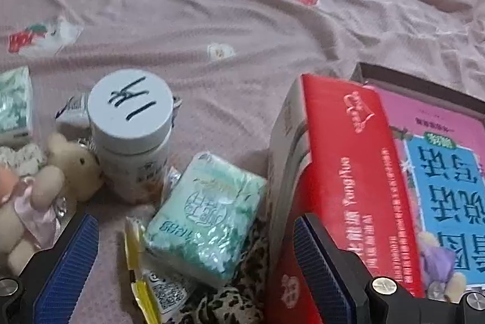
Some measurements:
Prompt: How wide is the green tissue pack at (196, 234) from the gripper's point of view, in centimeters?
Response: Approx. 5.2 centimeters.

Prompt: How far away from the viewer does the red box at (334, 167) sit, in centimeters?
Response: Approx. 18.0 centimeters.

Prompt: Tell me the distance between the camera and the green tissue pack at (196, 234). Measure in centimeters.
Response: Approx. 18.2 centimeters.

